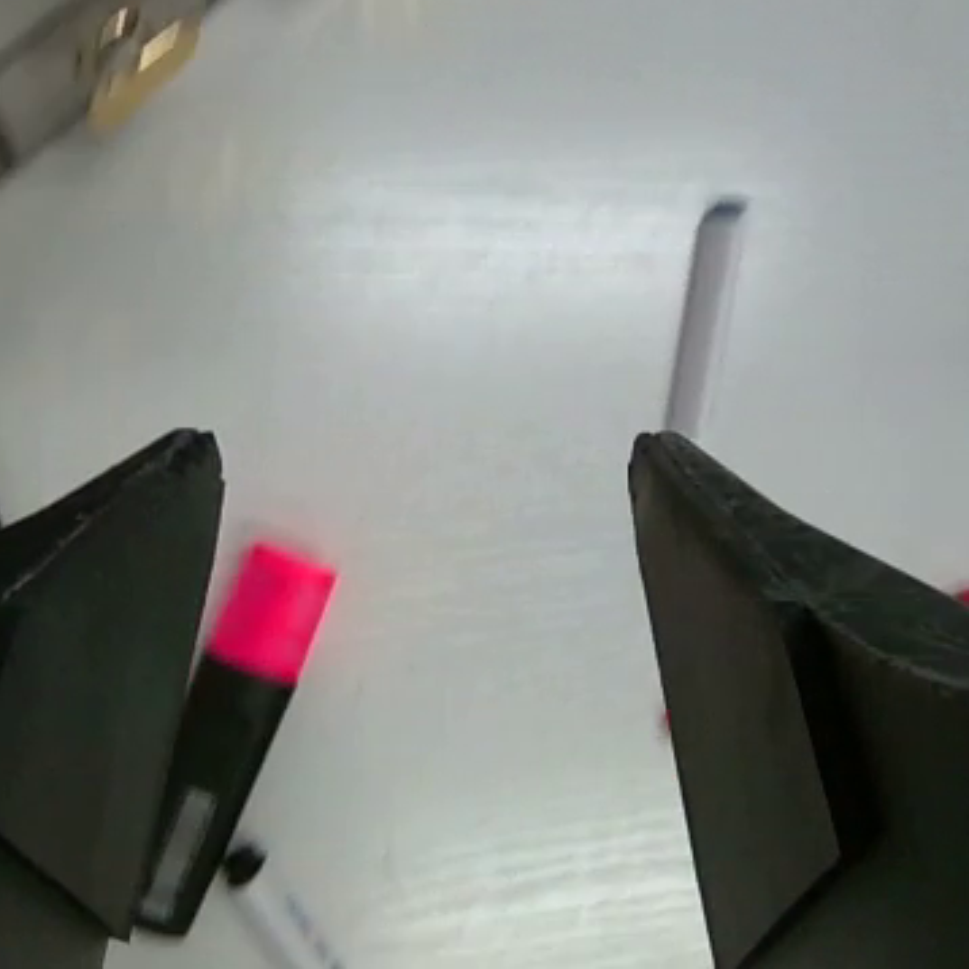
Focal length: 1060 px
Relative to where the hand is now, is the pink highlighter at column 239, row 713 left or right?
left
